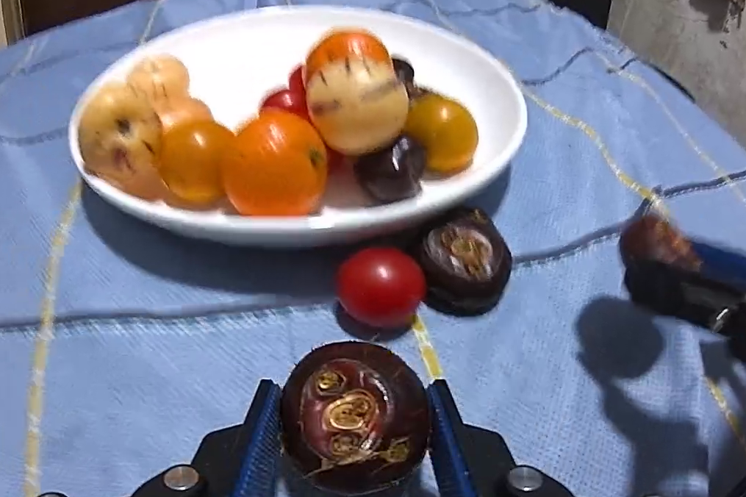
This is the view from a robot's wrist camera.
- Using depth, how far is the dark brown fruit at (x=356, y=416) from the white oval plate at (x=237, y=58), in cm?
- About 28.6 cm
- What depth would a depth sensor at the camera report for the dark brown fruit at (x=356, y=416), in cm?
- About 10.5 cm
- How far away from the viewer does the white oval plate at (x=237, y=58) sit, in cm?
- About 29.5 cm
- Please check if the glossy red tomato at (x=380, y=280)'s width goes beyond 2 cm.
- Yes
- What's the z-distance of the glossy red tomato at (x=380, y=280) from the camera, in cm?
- About 15.7 cm
